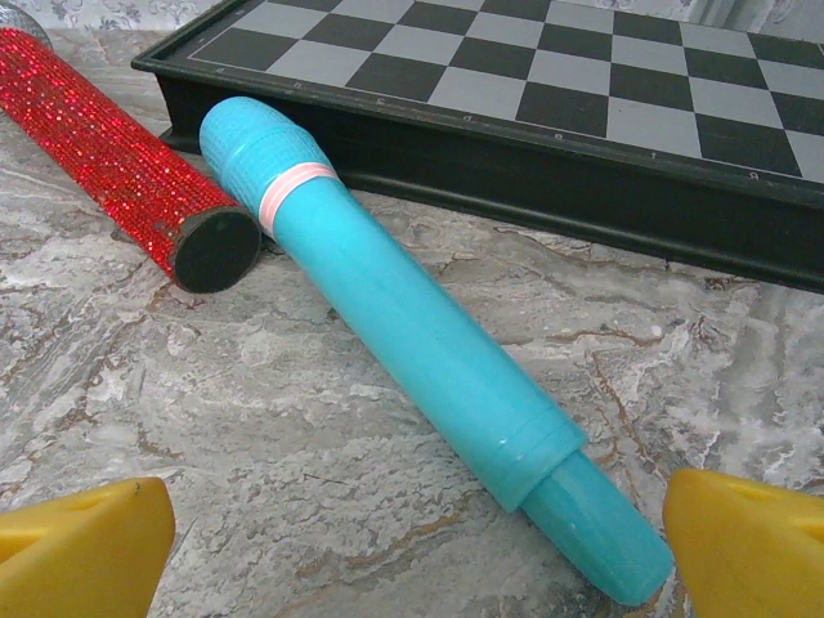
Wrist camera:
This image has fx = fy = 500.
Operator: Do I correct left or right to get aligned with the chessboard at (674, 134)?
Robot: Going by the photo, right.
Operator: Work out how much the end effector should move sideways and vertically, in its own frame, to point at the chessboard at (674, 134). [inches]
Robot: It's 4.5 in right and 1.9 in up in the gripper's frame.
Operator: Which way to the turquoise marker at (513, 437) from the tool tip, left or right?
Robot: Going by the photo, right.
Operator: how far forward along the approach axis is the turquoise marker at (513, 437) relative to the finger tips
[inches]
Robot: 1.6 in in the pointing direction.
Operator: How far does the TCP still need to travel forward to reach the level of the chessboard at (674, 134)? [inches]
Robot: 6.4 in forward.
